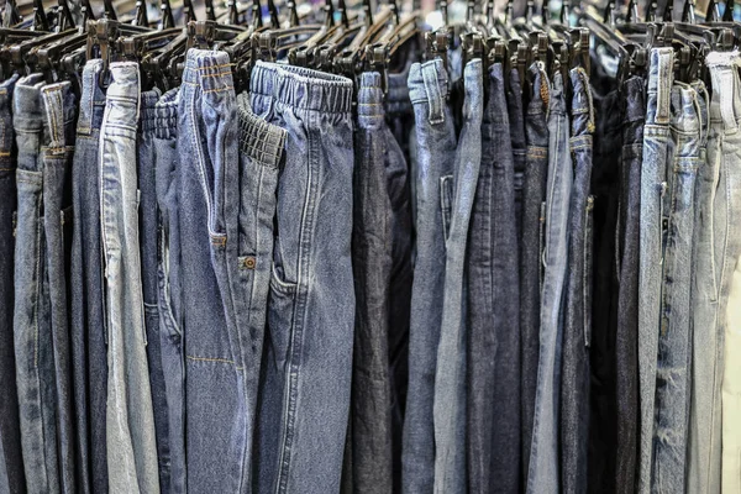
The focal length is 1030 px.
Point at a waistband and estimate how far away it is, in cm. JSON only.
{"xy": [303, 88], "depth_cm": 91.5}
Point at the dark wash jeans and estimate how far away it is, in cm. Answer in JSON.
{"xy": [211, 276], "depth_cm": 92.5}
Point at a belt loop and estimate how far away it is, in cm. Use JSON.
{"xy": [665, 85], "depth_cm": 91.2}
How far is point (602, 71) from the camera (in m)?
1.113
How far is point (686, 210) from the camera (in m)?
0.928
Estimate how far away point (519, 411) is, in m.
0.998
